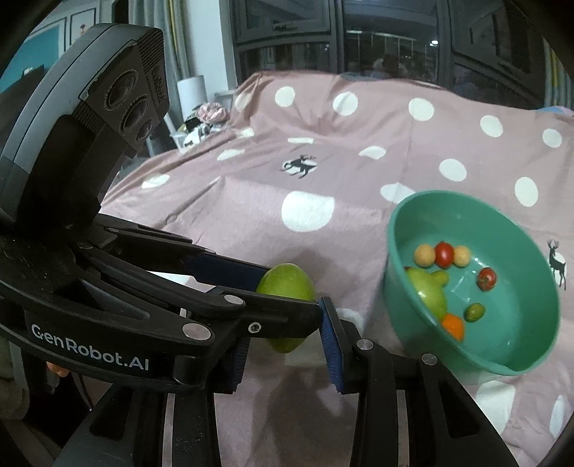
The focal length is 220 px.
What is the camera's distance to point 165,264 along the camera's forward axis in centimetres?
11.4

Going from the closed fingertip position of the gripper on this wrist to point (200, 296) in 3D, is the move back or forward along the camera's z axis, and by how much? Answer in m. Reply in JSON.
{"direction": "back", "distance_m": 0.066}

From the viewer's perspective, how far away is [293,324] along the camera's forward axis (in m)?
0.092

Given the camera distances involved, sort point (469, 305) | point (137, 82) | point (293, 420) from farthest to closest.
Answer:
point (469, 305)
point (293, 420)
point (137, 82)

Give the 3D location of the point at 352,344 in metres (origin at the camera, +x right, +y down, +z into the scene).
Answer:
(0.026, 0.039, 0.078)

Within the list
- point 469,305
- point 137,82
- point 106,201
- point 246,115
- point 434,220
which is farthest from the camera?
point 246,115

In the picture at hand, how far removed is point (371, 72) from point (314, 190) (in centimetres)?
108.6

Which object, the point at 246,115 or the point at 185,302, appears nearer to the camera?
the point at 185,302

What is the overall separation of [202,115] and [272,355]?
2.774ft

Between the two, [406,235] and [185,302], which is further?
[406,235]

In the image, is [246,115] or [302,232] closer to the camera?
[302,232]

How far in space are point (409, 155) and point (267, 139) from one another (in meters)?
0.367

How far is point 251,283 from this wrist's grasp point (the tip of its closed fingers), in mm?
26

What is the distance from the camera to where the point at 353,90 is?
461mm

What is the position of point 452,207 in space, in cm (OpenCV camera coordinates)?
(19.6, -4.5, 20.2)

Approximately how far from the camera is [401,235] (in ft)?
0.660

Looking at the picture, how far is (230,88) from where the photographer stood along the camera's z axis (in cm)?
112.3

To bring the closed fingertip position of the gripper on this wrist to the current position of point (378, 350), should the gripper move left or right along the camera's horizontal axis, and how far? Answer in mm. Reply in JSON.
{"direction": "right", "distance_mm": 34}

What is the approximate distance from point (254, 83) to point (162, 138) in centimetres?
94.7

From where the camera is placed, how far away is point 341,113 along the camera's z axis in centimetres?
49.8

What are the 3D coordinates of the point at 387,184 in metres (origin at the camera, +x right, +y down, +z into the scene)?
(0.184, -0.111, 0.357)

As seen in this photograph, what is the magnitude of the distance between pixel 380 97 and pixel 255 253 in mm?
514

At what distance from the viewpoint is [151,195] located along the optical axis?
0.388 metres

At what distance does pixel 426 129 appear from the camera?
1.314ft

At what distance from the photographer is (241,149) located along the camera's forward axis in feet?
1.660

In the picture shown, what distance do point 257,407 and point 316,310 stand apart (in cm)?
8.4

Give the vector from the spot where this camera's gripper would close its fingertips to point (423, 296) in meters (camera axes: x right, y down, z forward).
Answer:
(0.097, 0.000, 0.003)
